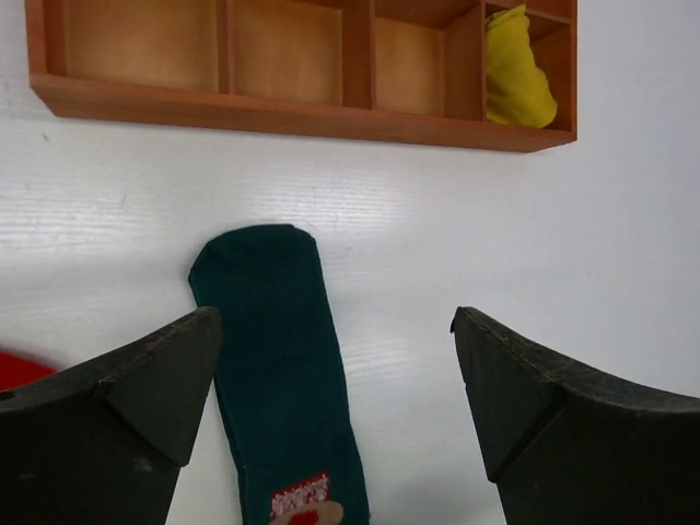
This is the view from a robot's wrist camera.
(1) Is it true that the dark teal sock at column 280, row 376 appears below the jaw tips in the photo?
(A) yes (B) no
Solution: A
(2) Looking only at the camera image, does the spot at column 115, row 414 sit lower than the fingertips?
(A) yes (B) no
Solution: A
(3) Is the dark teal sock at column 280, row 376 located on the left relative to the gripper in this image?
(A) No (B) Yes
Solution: B
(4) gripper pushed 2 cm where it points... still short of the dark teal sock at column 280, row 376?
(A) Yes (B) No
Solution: A
